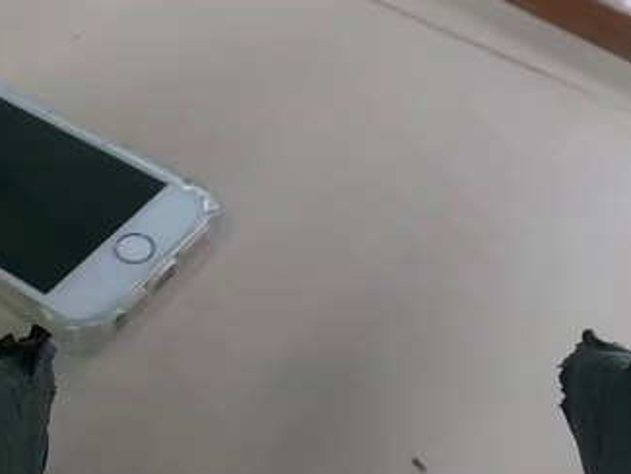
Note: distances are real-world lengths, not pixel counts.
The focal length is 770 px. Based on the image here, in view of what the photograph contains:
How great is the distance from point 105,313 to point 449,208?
0.340ft

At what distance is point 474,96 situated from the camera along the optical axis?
0.27m

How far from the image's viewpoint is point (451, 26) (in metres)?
0.30

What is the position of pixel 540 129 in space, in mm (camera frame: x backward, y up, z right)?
(-266, 35, 73)

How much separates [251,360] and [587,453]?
0.330 ft

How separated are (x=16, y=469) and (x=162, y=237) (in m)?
0.13

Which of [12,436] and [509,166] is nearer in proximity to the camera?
[12,436]

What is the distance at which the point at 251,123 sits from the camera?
0.24m

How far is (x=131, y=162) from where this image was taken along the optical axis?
0.730ft

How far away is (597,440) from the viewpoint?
0.09m

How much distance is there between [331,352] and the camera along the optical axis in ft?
0.62

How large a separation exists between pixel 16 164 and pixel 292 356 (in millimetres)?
97

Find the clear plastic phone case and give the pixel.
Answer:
[61,302]

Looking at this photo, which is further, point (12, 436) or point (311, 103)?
point (311, 103)

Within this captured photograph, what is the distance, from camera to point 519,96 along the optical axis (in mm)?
277

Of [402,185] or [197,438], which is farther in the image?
[402,185]

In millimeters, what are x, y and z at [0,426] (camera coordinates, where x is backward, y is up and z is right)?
(-77, -20, -33)

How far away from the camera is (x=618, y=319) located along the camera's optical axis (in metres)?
0.21
